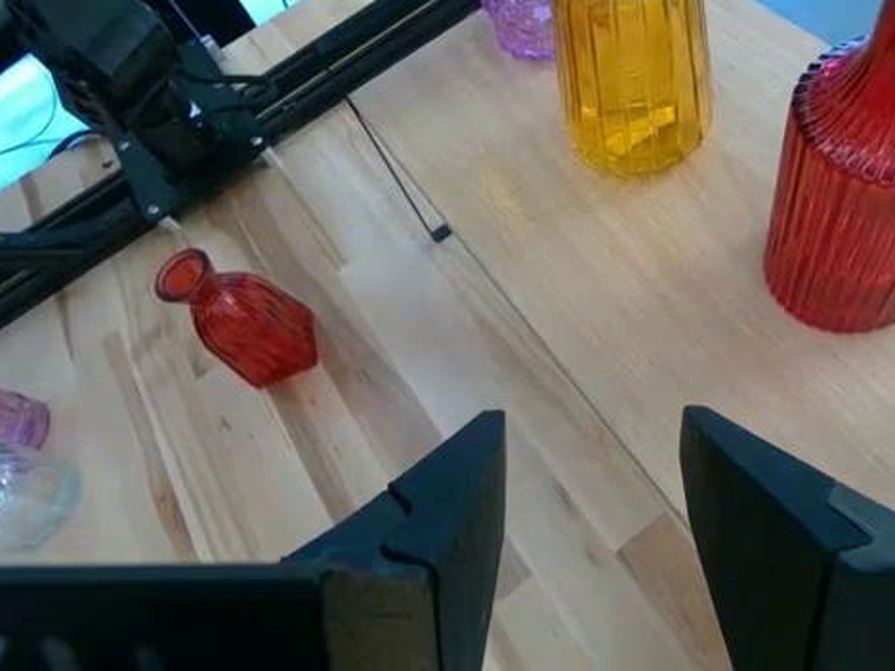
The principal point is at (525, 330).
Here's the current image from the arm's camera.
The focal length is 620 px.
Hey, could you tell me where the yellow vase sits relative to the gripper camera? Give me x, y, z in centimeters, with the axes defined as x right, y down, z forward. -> [3.3, -10.9, 22.1]
